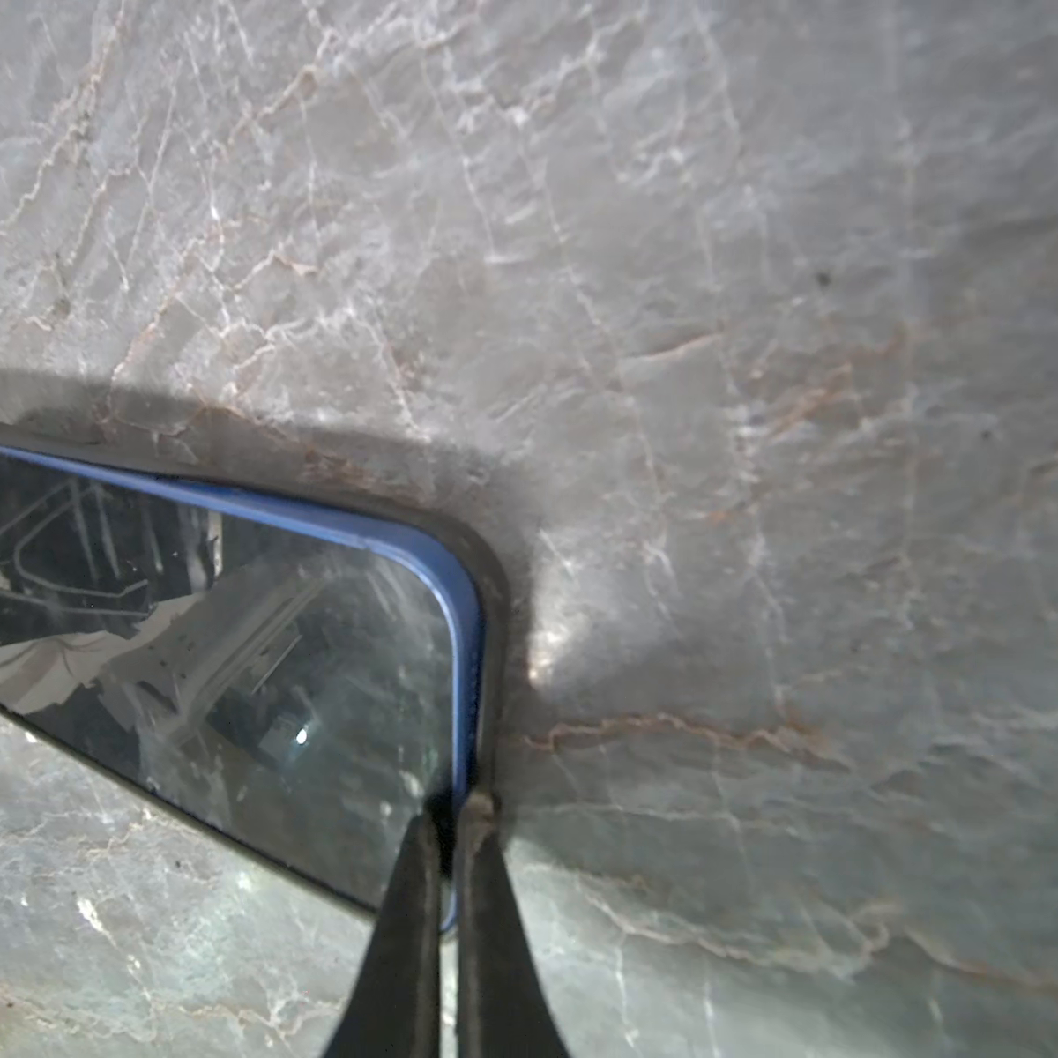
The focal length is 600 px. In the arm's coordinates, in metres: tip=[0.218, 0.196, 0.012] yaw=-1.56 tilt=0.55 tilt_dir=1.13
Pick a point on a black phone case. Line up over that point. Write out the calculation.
Black phone case: pixel (496, 605)
Going straight down, the gripper lands at: (472, 799)
Error right in the picture ≈ 0.004 m
Error up in the picture ≈ 0.035 m
Picture right, in the arm's axes = (cos(yaw), sin(yaw)) = (cos(-1.56), sin(-1.56)) = (0.011, -1.000)
Picture up, in the arm's axes = (-sin(yaw), cos(yaw)) = (1.000, 0.011)
Move = error right · picture right + error up · picture up = 0.004 · (0.011, -1.000) + 0.035 · (1.000, 0.011) = (0.035, -0.004) m
New position = tip + move = (0.218, 0.196) + (0.035, -0.004) = (0.253, 0.192) m
Length of the move = √(0.035² + (-0.004)²) = 0.035 m
Lined up already (within 0.02 m)? 0.035 ≥ 0.02, so no
